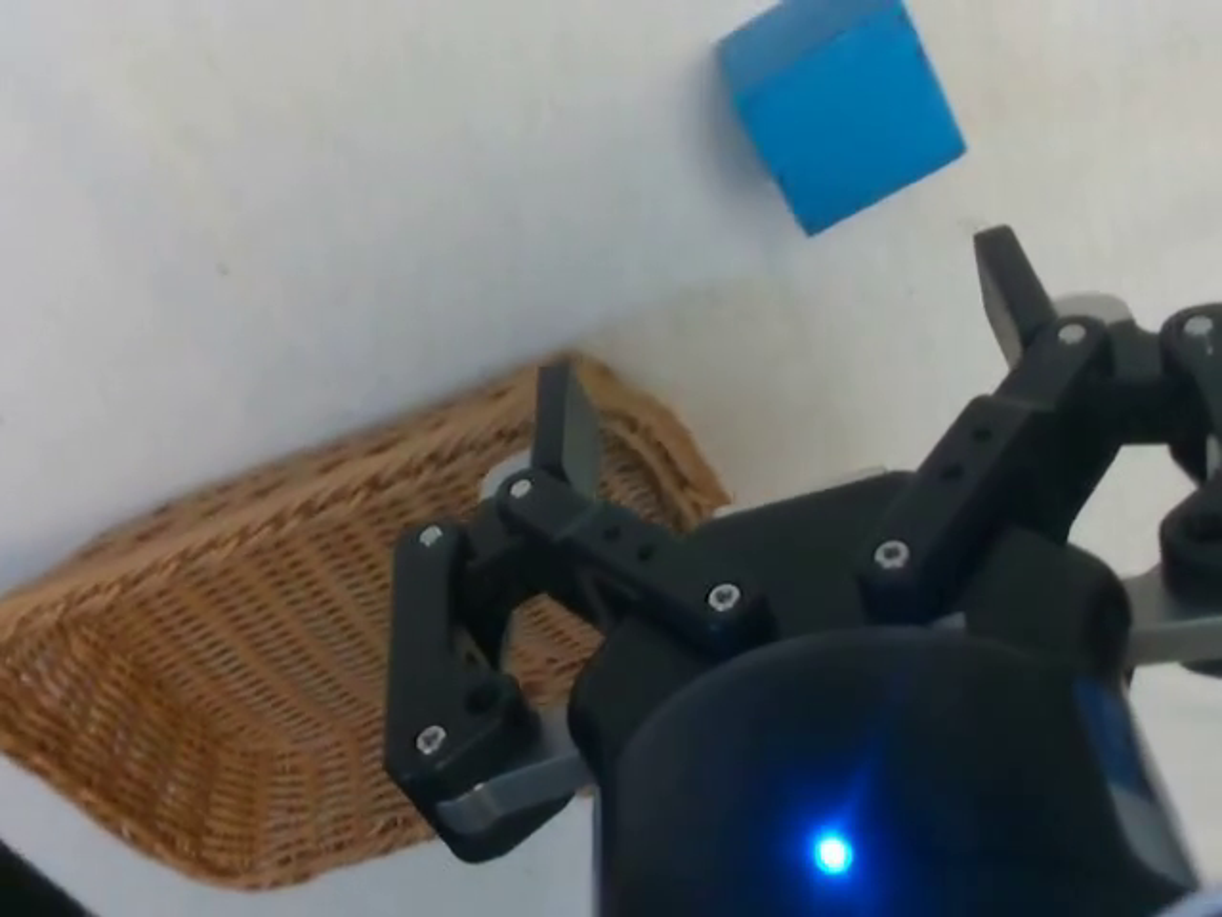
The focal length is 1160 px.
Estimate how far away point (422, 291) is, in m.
0.400
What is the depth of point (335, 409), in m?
0.430
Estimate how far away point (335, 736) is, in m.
0.523
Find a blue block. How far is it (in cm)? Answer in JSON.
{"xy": [841, 109], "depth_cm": 31.2}
